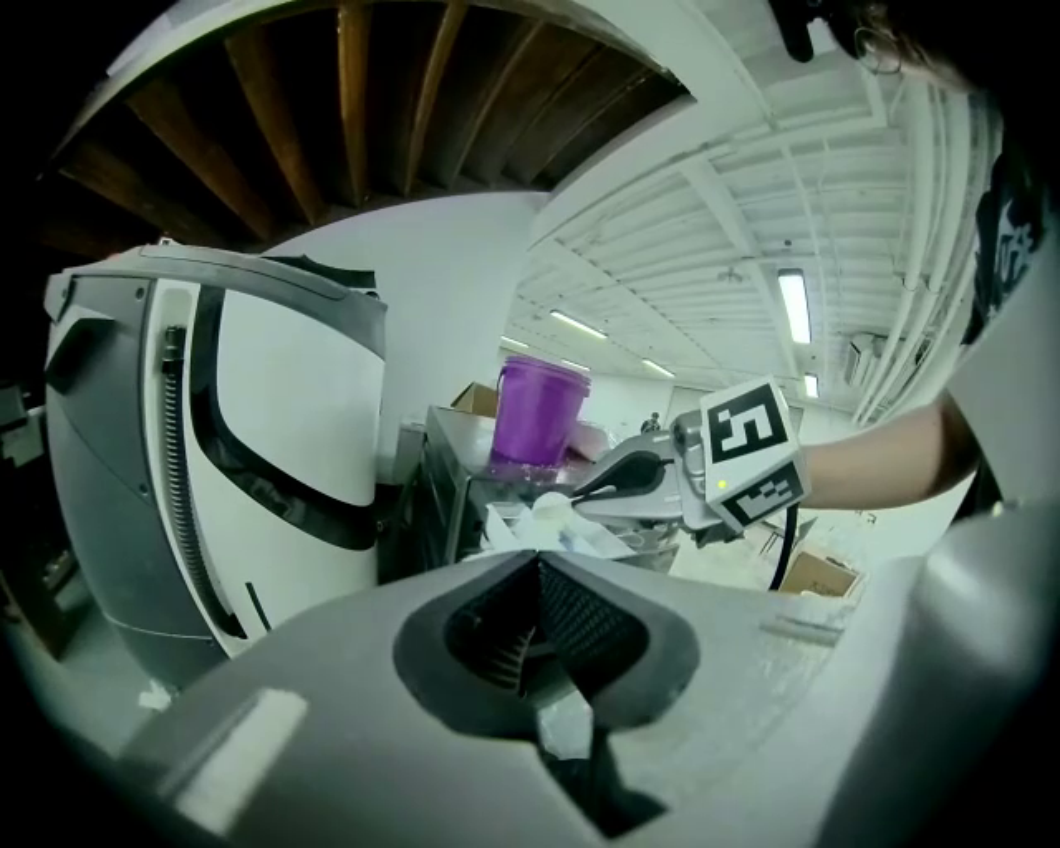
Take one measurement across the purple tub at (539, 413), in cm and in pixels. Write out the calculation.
Physical size ≈ 13.6 cm
Edges: (497, 405), (575, 418)
Size in pixels = √((575 − 497)² + (418 − 405)²) = 79 px
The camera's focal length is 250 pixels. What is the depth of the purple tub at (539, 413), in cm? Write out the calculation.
Distance from the camera = focal length × physical size ÷ size in pixels = 250 × 13.6 ÷ 79 = 43.0 cm
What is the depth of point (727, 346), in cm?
320.7
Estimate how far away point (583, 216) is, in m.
1.528
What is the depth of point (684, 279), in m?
2.151
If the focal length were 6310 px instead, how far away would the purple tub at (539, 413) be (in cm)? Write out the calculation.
Distance from the camera = focal length × physical size ÷ size in pixels = 6310 × 13.6 ÷ 79 = 1086.3 cm
